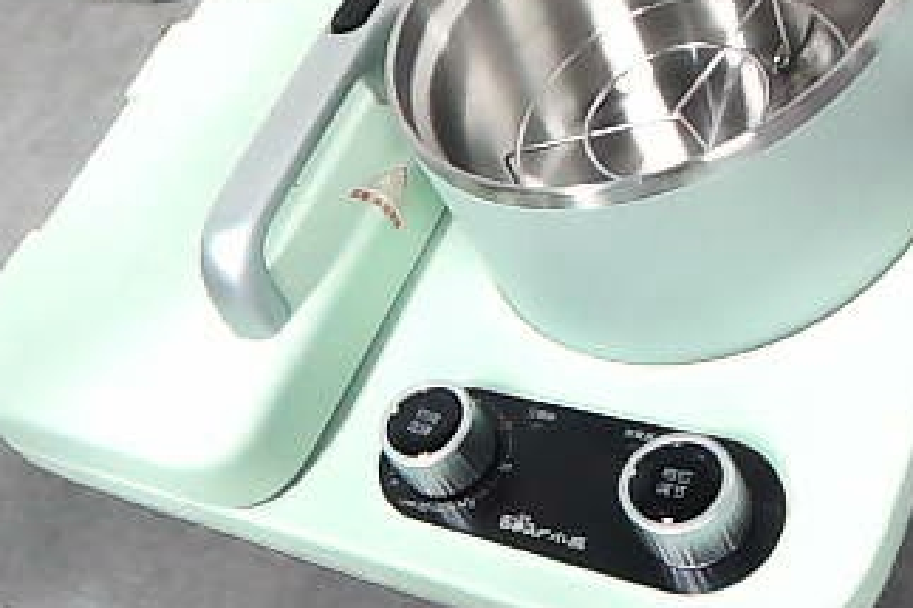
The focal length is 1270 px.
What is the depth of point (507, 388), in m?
0.425
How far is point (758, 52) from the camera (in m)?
0.398
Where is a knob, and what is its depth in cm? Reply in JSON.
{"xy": [682, 487], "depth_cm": 35.6}
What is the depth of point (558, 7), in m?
0.409
